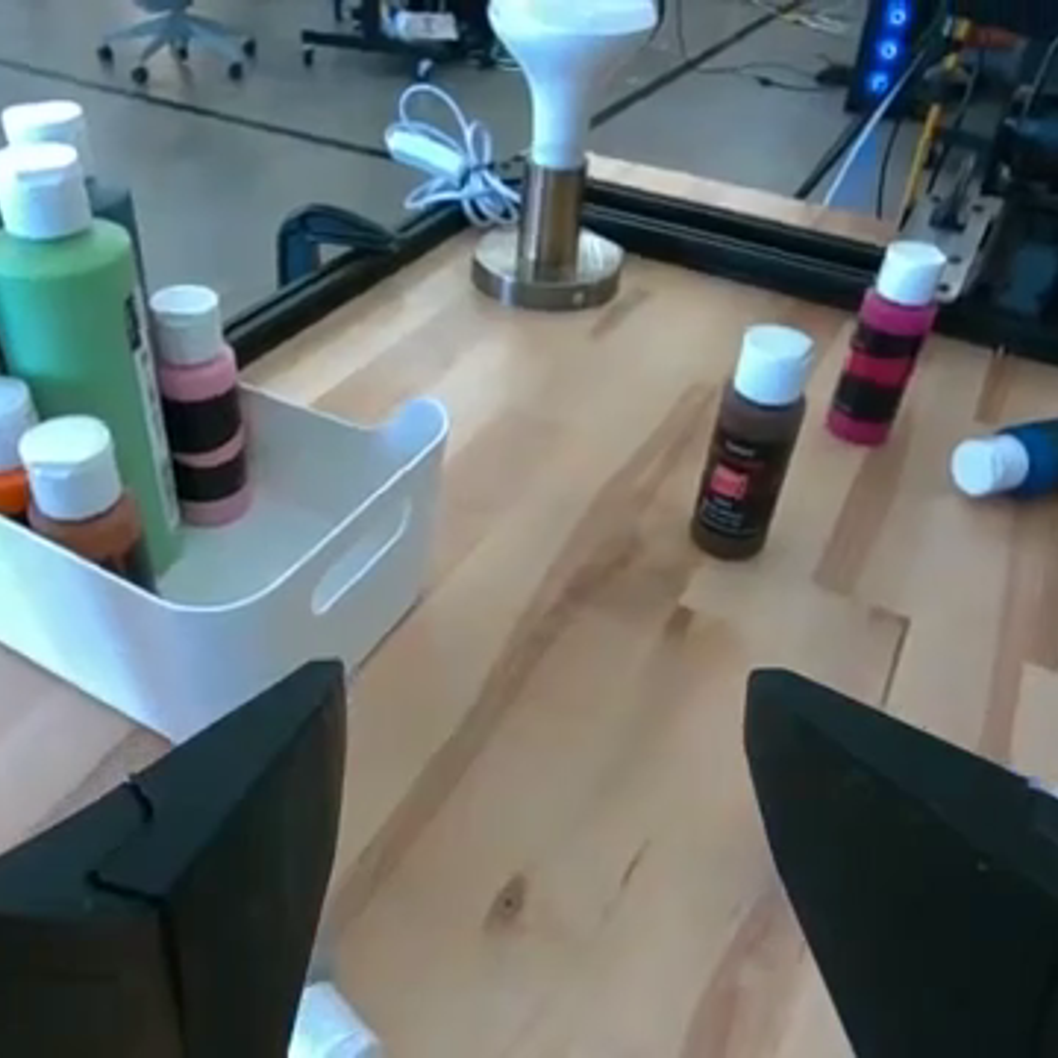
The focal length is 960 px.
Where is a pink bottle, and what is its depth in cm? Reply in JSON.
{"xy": [886, 348], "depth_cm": 46.1}
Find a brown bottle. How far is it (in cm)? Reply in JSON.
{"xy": [753, 442], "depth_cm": 37.9}
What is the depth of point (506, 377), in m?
0.531
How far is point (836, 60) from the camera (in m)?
4.194
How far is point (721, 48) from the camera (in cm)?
427.3
